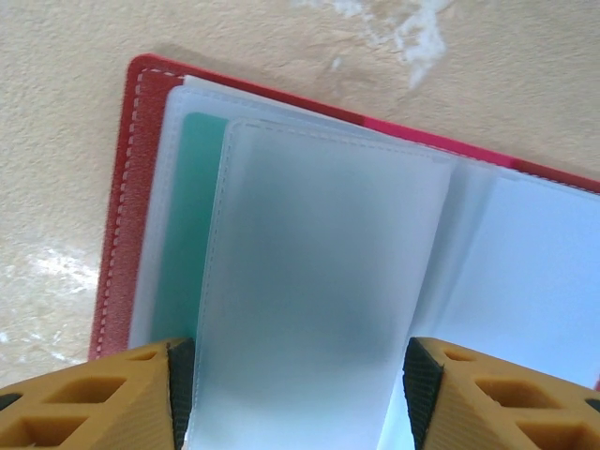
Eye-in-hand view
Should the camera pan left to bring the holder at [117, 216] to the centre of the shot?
yes
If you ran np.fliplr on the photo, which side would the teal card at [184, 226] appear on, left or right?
right
